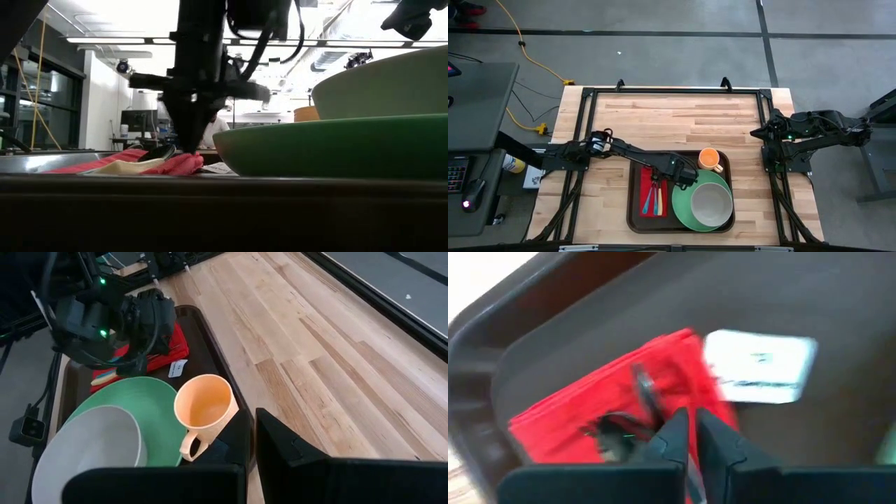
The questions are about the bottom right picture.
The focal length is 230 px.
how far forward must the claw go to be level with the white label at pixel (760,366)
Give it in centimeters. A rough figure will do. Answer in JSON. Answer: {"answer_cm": 2}
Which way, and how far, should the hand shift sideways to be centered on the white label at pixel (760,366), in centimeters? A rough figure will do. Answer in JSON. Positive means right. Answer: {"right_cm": 4}
